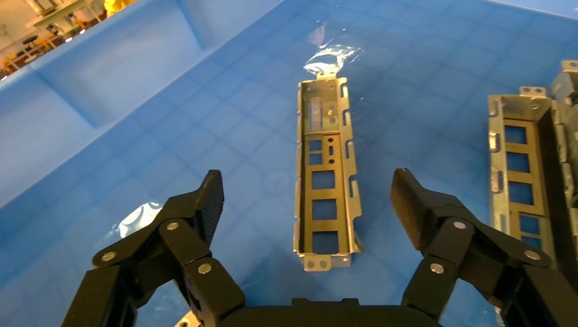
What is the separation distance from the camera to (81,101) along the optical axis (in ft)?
0.77

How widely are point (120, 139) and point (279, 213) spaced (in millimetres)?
159

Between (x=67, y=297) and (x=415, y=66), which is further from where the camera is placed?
(x=415, y=66)

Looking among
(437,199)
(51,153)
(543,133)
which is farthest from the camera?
(51,153)

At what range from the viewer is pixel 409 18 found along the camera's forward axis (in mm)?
283

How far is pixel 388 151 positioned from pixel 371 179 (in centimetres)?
2.5

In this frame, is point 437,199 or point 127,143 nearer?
point 437,199

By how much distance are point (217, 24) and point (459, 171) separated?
0.25m

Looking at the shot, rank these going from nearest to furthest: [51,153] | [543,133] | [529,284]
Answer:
1. [529,284]
2. [543,133]
3. [51,153]

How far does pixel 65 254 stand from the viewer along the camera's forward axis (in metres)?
0.20

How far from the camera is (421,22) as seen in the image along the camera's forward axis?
0.28 metres

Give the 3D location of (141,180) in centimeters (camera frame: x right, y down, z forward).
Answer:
(-11.1, 1.0, 22.1)

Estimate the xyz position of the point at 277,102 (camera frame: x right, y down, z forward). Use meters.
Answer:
(-0.010, -0.053, 0.244)

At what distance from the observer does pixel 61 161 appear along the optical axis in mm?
243

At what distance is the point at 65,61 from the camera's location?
21.6 cm

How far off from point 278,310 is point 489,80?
9.32 inches

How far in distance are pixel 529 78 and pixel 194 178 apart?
25.4 cm

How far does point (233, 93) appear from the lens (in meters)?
0.26

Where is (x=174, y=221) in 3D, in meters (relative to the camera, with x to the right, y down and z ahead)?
(-0.043, 0.021, 0.112)

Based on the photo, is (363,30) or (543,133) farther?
(363,30)

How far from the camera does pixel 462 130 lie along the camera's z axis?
7.88 inches

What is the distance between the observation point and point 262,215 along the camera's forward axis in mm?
189

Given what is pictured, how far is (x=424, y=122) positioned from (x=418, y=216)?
0.342ft
